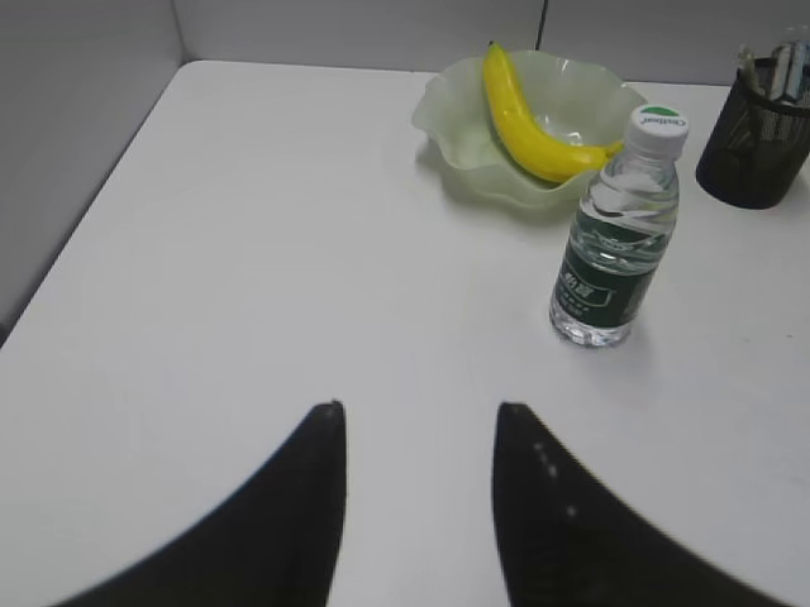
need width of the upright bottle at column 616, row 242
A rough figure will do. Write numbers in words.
Six centimetres.
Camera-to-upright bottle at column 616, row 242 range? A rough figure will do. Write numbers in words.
Thirty-seven centimetres.
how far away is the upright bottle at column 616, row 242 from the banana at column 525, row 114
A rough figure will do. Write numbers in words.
Twenty-four centimetres.
